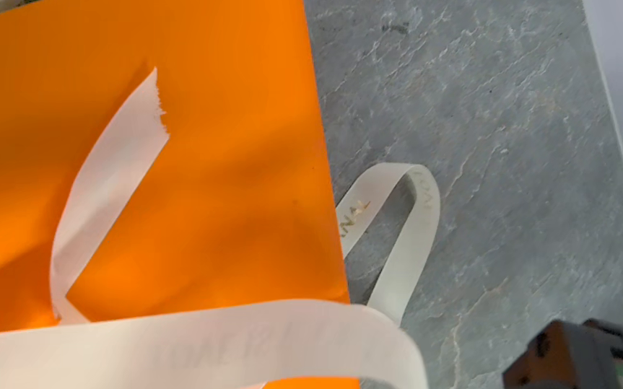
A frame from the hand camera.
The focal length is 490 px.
Looking through the camera, the surface at (x=257, y=168) is about 0.255 m away.
The surface at (x=438, y=358) lies at roughly 0.367 m from the camera.
The range from the camera to the surface at (x=434, y=215) is 0.380 m.
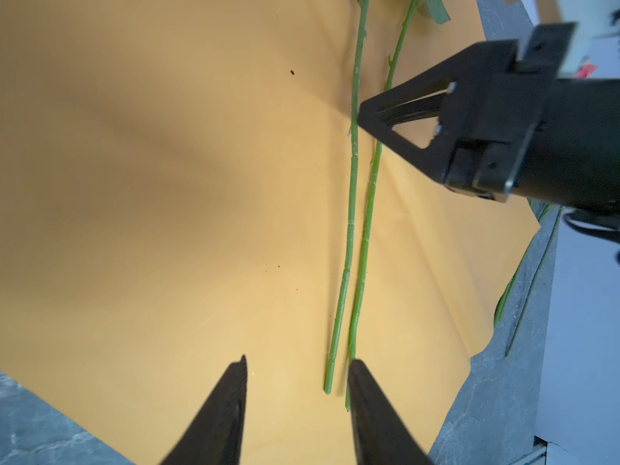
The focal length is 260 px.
Looking through the camera, the surface at (x=365, y=255) is about 0.247 m away.
The surface at (x=290, y=180) lies at roughly 0.202 m from the camera.
The range from the camera to the surface at (x=143, y=375) is 0.149 m.
